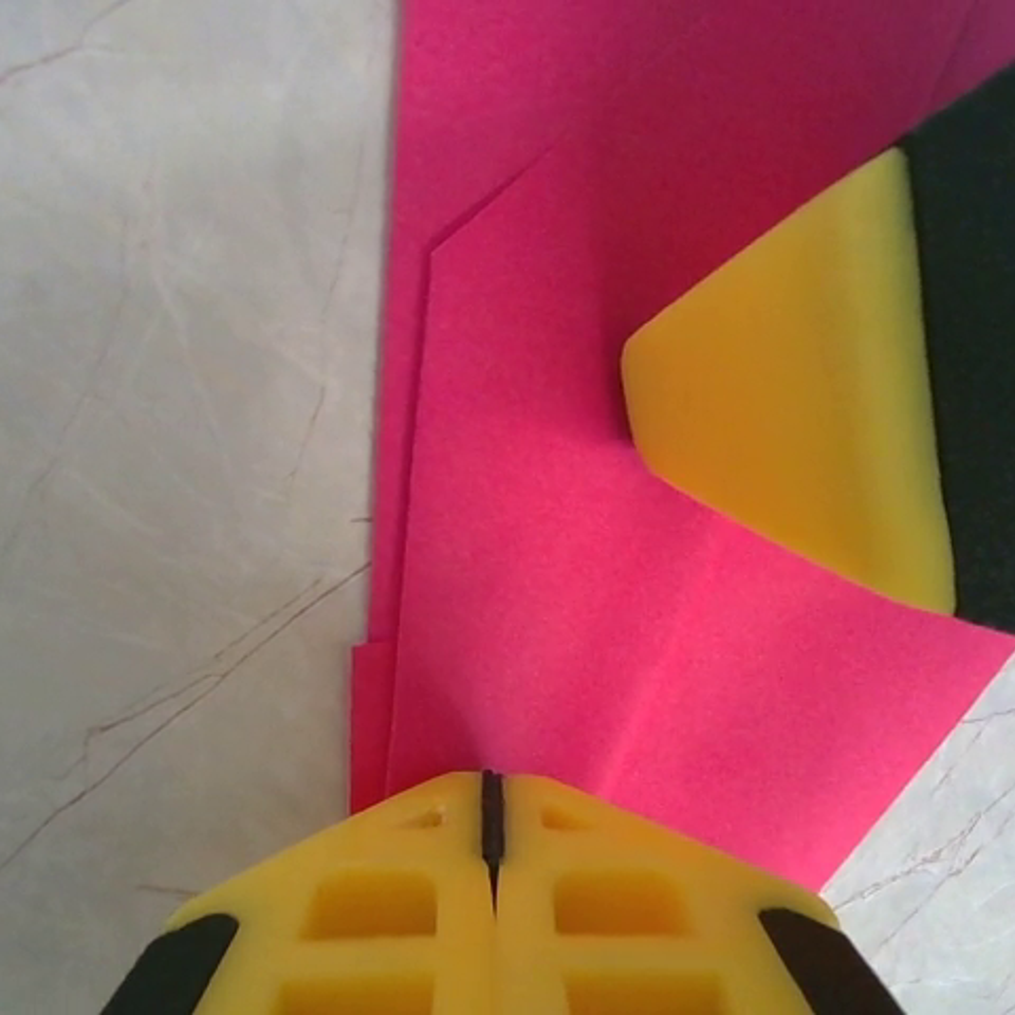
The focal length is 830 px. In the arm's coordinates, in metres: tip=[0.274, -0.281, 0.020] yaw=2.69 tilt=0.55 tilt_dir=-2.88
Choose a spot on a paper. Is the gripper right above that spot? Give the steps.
Paper: at (605, 639)
Spot straight below the gripper: (480, 810)
Error right in the image: about 0.015 m
Error up in the image: about 0.019 m
Image right, in the arm's axes = (cos(yaw), sin(yaw)) = (cos(2.69), sin(2.69)) = (-0.900, 0.436)
Image up, in the arm's axes = (-sin(yaw), cos(yaw)) = (-0.436, -0.900)
Move = error right * image right + error up * image up = 0.015 * (-0.900, 0.436) + 0.019 * (-0.436, -0.900) = (-0.022, -0.011) m
Goal = tip + move = (0.274, -0.281) + (-0.022, -0.011) = (0.252, -0.292) m
Distance to move = sqrt((-0.022)^2 + (-0.011)^2) = 0.025 m
Lined up (within 0.02 m)? 0.025 >= 0.02, so no
